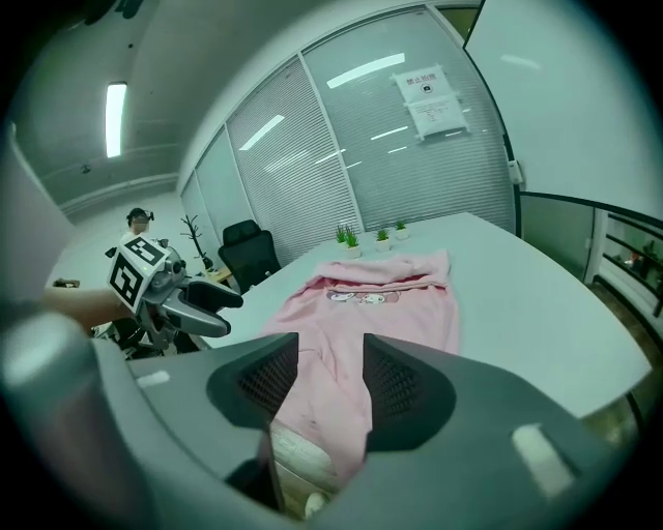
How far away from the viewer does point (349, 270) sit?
0.413 m

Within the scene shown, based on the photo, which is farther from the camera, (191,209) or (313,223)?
(191,209)

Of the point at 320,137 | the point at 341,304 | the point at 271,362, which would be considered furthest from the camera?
the point at 320,137

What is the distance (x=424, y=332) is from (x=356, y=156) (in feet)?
3.622

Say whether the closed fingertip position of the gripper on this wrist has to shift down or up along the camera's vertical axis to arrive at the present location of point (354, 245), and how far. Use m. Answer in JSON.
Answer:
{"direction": "up", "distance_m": 0.106}

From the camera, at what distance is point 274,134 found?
1.098 meters

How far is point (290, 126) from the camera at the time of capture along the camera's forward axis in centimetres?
101.8

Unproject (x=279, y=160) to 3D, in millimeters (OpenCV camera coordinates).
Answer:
(-450, -848, 1186)

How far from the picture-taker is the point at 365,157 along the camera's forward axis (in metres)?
0.928

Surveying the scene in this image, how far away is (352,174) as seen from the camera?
101.0 centimetres

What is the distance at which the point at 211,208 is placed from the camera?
6.267ft

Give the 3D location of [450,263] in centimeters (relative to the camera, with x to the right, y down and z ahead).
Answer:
(29.3, 1.1, 33.2)

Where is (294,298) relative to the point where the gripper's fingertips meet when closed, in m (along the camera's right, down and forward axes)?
(-0.097, 0.059, 0.323)

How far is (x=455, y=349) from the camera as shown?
150 mm

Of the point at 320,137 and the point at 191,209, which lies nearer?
the point at 320,137

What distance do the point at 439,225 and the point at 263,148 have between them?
152.5 cm

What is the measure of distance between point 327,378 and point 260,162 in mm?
1666

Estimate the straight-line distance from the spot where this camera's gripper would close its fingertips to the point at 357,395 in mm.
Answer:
116

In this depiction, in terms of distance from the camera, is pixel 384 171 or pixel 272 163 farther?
pixel 272 163

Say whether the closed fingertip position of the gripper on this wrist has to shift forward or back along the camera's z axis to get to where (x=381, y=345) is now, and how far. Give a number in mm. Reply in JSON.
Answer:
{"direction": "back", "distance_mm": 26}

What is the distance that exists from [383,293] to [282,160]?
1.352 m

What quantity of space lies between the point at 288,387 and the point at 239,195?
195.4cm

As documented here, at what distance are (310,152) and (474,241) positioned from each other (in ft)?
3.862

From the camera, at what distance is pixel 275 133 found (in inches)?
42.92

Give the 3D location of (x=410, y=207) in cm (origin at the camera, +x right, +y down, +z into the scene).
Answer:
(52.1, -33.9, 93.6)

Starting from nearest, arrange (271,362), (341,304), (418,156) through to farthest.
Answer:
(271,362), (341,304), (418,156)

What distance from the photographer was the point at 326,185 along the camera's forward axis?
1.114m
